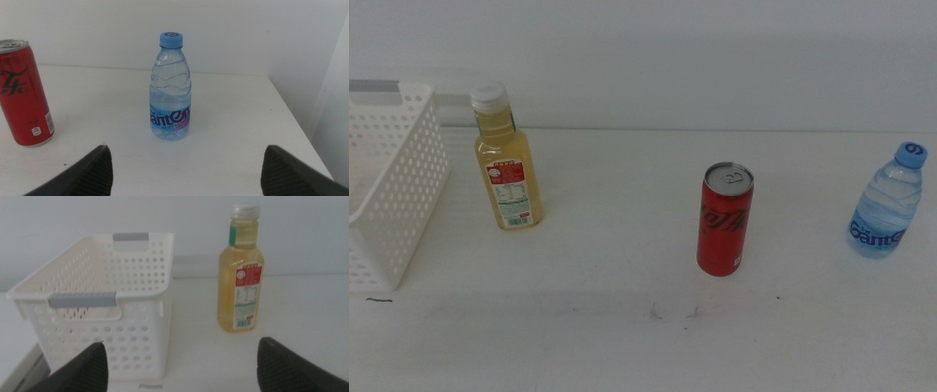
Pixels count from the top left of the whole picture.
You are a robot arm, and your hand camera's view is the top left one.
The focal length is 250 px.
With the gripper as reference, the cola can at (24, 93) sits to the left.
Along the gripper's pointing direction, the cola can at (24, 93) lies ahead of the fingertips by 210 millimetres.
